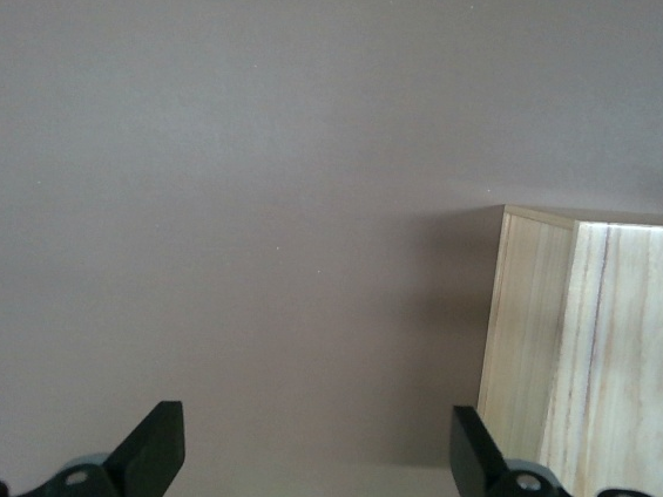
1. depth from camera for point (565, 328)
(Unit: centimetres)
42.6cm or so.
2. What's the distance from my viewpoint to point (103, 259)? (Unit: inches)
About 25.8in from the camera.
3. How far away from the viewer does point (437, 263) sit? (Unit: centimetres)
It's roughly 63.4cm from the lens.
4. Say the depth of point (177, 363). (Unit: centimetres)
It's roughly 67.6cm from the lens.
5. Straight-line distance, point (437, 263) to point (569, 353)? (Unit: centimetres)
23.5cm or so.
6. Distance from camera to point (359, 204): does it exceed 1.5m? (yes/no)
no
